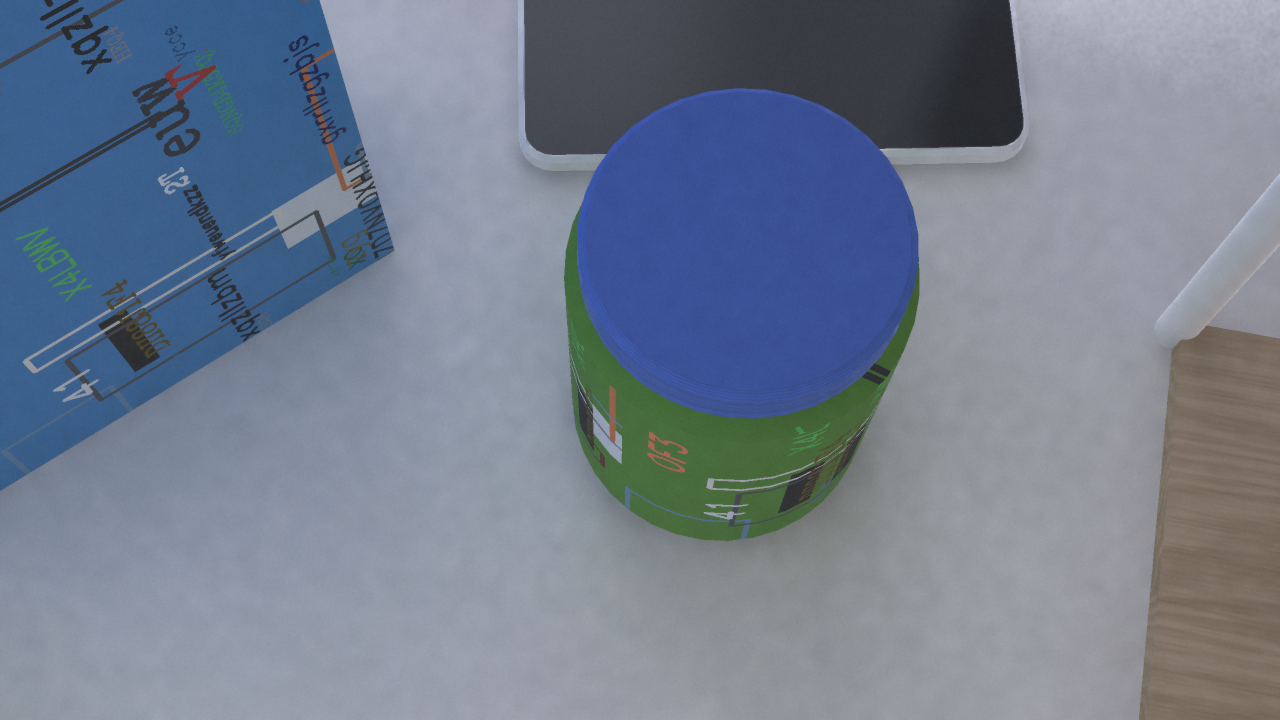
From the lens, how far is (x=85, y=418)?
0.463 metres

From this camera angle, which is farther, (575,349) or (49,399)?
(49,399)

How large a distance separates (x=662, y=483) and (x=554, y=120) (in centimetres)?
13.2

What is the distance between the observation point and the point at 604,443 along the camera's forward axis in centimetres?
42.8

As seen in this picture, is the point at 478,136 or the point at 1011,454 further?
the point at 478,136

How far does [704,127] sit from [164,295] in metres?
0.150

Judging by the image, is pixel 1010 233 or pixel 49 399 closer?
pixel 49 399

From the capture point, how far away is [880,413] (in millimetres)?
480

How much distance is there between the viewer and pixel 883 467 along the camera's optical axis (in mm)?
475

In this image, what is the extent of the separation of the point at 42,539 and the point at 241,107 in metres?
0.152

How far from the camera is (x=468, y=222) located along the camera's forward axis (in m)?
0.498

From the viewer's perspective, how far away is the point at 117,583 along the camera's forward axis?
1.510 ft

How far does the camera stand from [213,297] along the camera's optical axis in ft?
1.476

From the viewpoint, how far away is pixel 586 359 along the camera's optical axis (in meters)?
0.386

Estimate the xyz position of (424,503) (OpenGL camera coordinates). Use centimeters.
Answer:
(-5.9, -4.0, -46.9)

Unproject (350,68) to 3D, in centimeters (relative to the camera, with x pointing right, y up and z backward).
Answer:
(-8.7, 8.8, -51.5)

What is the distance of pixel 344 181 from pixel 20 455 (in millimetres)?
116
